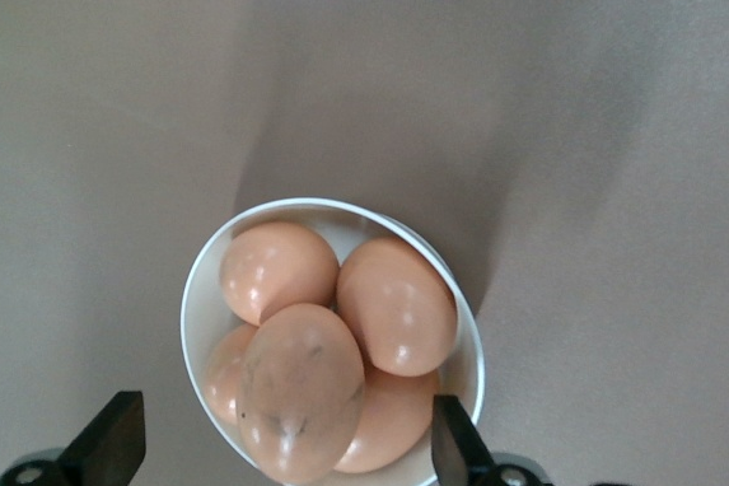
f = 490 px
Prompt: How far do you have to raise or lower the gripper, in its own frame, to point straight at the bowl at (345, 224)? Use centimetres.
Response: up by 5.8 cm

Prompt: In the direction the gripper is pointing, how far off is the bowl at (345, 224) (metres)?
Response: 0.021 m

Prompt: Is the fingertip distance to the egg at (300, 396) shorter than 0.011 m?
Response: no

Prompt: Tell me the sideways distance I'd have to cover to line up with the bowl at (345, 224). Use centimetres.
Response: right by 1.8 cm

